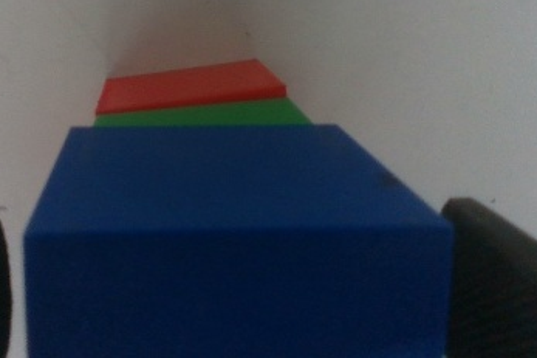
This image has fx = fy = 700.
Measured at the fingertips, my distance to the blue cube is 2.4 centimeters.
